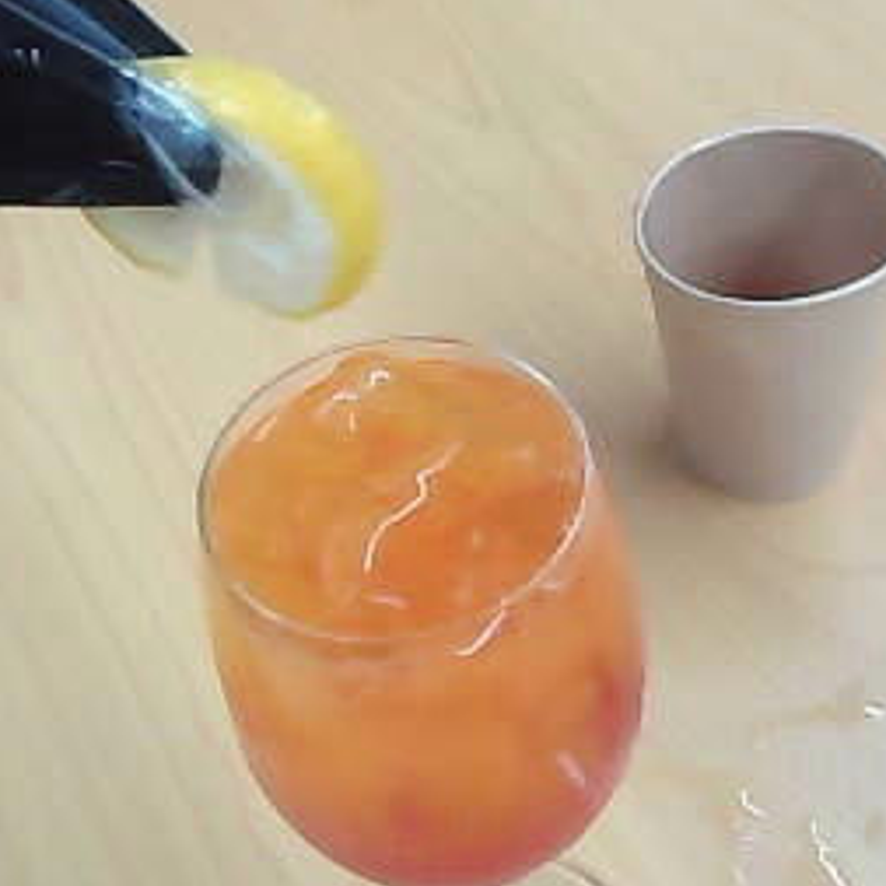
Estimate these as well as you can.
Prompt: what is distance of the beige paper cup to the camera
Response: 47.4 centimeters, roughly.

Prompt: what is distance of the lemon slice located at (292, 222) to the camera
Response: 21.8 centimeters, roughly.

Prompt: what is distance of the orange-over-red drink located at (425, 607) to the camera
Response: 24.2 centimeters, roughly.

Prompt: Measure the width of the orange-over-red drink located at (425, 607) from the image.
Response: Probably around 6.9 centimeters.

